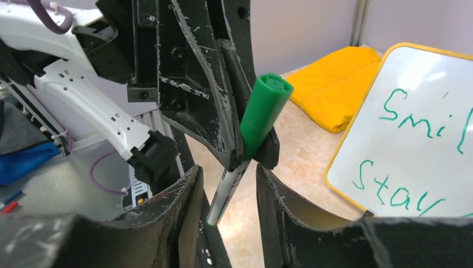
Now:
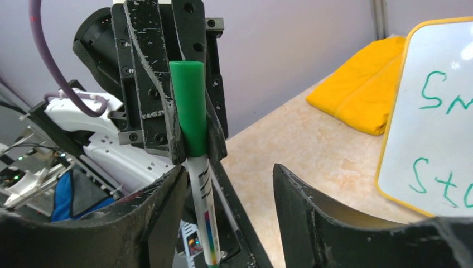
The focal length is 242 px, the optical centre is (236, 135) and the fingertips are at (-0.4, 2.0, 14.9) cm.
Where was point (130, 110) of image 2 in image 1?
[141, 62]
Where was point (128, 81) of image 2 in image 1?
[143, 28]
